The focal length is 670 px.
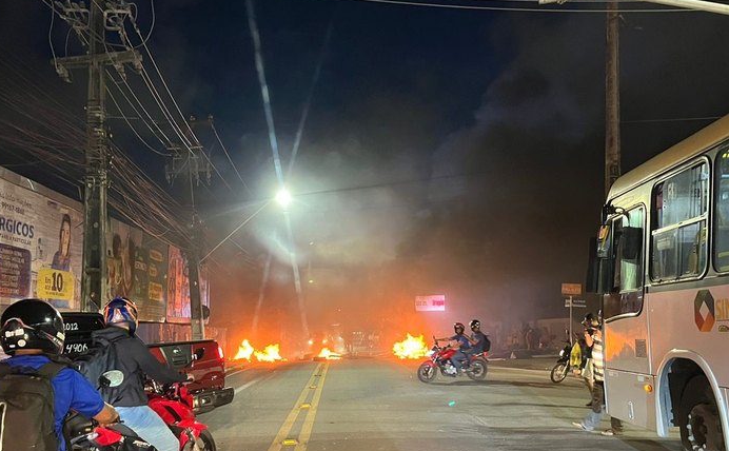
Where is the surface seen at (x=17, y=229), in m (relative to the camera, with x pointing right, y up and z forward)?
(-8.08, -0.09, 15.39)

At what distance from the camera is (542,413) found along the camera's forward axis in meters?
10.8

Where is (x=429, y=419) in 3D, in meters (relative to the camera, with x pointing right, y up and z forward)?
(0.97, -2.92, 10.18)

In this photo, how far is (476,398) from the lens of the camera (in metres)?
13.0

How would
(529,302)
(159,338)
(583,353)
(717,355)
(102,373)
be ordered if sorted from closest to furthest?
(102,373) < (717,355) < (583,353) < (159,338) < (529,302)

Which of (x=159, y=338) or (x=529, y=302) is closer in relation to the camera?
(x=159, y=338)

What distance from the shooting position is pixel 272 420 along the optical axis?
1012cm

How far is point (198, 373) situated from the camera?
9621mm

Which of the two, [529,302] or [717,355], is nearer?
[717,355]

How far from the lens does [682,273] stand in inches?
250

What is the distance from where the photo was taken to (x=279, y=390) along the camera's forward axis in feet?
48.1

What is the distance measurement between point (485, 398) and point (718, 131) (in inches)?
322

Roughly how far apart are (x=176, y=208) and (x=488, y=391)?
52.2ft

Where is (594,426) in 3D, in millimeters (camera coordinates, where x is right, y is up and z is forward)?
(3149, -2747, 9340)

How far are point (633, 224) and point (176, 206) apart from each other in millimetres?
20912

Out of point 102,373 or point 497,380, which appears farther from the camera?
point 497,380

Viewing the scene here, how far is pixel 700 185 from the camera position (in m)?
6.17

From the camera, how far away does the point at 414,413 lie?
428 inches

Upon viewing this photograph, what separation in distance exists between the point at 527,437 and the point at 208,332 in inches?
1066

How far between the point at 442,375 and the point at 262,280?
129 feet

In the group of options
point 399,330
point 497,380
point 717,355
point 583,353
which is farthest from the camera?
point 399,330

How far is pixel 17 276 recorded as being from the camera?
50.7 feet

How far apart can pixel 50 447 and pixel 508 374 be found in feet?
57.8
